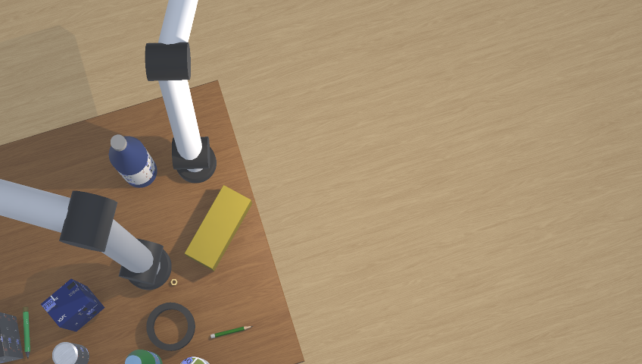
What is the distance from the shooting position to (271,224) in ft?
10.62

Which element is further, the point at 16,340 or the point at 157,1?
the point at 157,1

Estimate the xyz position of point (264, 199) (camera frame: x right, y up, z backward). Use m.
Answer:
(-0.159, -0.048, -3.250)

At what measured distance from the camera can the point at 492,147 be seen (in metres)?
3.28

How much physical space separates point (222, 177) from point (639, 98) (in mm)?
1375

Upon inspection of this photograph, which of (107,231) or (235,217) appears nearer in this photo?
(107,231)

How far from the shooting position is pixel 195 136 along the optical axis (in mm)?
2353

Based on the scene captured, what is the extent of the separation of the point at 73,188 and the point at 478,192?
47.75 inches

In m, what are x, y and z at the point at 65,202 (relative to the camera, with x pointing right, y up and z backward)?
(-0.414, -0.033, -1.869)

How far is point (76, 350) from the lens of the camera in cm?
237.1

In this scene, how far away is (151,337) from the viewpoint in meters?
2.48

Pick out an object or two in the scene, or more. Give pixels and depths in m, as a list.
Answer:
- marker (26,331): 2.496 m
- box (218,227): 2.498 m

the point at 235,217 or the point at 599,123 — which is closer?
the point at 235,217

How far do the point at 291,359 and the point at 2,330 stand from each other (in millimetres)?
609

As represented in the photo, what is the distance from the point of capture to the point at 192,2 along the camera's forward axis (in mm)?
2116

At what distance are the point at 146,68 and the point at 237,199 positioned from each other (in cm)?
52.7

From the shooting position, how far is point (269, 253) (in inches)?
100.08

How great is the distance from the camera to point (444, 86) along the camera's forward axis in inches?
130.47
